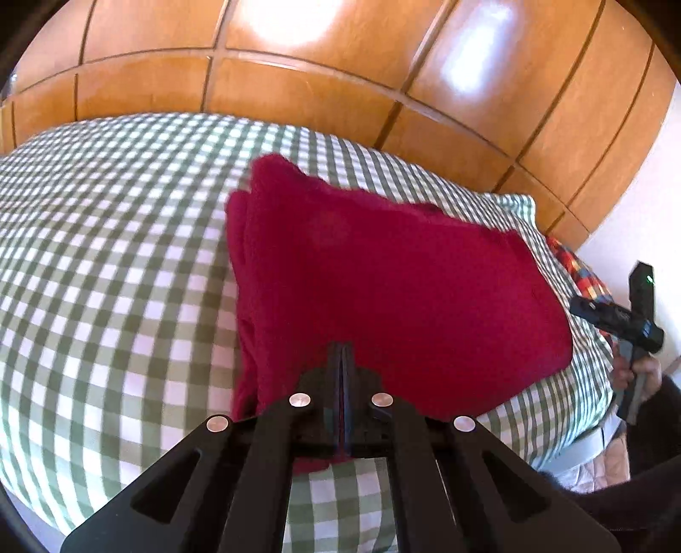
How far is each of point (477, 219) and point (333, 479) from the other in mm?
533

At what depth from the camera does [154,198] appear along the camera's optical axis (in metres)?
0.222

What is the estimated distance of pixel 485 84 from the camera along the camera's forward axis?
0.406 metres

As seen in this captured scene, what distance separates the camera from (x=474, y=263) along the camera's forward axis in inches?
11.37

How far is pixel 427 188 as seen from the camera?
1.555 ft

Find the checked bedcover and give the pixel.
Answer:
(111, 264)

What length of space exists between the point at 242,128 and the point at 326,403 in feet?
1.493

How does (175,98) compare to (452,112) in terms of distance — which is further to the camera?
(452,112)

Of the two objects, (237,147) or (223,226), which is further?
(237,147)

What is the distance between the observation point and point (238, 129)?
1.198 ft

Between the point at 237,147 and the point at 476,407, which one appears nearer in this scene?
the point at 476,407

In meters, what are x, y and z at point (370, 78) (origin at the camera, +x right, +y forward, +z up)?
(0.065, 0.420, 0.428)

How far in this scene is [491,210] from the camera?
1.914 ft

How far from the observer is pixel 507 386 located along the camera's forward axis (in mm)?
209

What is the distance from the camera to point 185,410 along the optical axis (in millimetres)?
127

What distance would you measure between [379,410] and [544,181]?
0.957 metres

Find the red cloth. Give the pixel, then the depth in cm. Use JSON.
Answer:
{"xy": [383, 289], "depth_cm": 21.5}

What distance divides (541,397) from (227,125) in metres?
0.643

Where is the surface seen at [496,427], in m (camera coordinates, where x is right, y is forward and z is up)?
(0.153, 0.192, -0.143)
